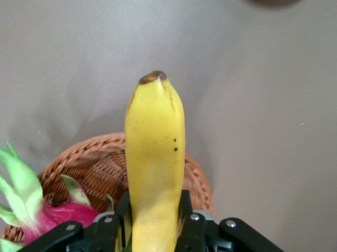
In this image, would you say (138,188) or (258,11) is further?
(258,11)

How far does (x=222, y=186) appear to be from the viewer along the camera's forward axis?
357 millimetres

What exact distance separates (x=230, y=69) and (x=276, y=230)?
0.32 meters

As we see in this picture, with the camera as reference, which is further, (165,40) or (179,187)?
(165,40)

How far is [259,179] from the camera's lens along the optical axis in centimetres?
37.0

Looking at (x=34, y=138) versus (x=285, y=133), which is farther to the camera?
(x=285, y=133)

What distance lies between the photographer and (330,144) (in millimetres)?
389

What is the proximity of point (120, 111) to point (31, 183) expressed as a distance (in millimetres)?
147

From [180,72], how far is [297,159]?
0.27m

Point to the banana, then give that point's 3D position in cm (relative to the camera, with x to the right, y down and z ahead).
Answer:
[155,147], at (-0.8, 1.1, 11.1)

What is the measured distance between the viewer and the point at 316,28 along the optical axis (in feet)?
1.14

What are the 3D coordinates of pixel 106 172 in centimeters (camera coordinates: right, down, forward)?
(-9.4, 6.8, 29.9)

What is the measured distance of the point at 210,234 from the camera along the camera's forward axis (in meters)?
0.11

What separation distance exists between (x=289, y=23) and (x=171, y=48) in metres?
0.21

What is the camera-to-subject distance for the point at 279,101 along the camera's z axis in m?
0.35

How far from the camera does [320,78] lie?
1.191ft

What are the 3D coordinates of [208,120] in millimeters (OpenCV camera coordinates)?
(63, -10, 334)

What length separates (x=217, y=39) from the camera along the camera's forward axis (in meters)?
0.32
